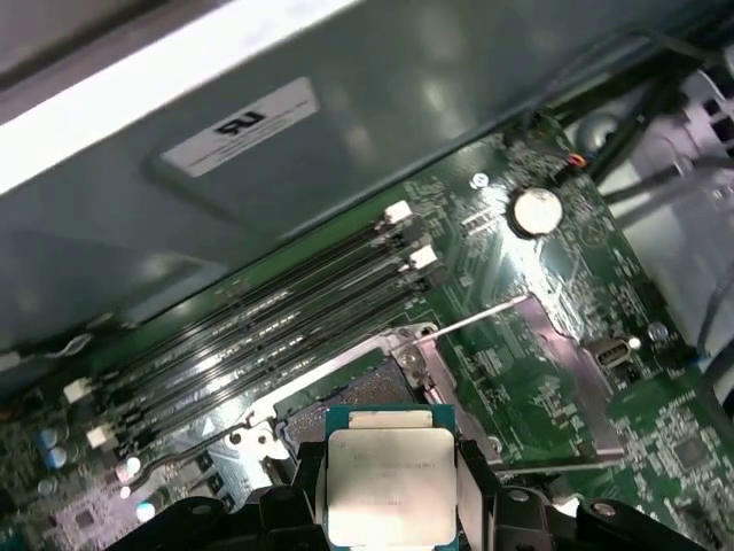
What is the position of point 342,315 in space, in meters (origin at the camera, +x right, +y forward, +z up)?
(-0.010, 0.195, -0.015)

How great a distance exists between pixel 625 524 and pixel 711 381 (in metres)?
0.109

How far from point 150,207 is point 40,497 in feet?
0.571

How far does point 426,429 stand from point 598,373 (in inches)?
3.54

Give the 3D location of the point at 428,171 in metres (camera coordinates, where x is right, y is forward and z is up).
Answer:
(0.028, 0.199, 0.047)

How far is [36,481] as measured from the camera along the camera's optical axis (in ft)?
0.642

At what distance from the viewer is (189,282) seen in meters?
0.187

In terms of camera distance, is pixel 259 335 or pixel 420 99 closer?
pixel 420 99

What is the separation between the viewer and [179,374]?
0.195 meters

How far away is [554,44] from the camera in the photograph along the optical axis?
13.5 centimetres

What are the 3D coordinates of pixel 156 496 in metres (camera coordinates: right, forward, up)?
(-0.089, 0.193, -0.093)

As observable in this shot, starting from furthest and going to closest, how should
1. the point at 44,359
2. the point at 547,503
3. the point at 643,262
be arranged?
the point at 643,262 > the point at 44,359 > the point at 547,503

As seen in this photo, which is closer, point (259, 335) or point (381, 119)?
point (381, 119)

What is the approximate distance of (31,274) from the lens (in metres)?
0.102

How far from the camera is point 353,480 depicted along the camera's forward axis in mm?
150

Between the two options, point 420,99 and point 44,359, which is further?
point 44,359

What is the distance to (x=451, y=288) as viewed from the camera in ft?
0.646

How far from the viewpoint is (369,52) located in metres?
0.083

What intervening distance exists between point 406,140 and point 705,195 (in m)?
0.156

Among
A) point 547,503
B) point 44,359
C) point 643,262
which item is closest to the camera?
point 547,503

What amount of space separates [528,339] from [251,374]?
0.120 meters

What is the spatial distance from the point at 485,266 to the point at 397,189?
2.00 inches

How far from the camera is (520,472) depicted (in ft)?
0.631
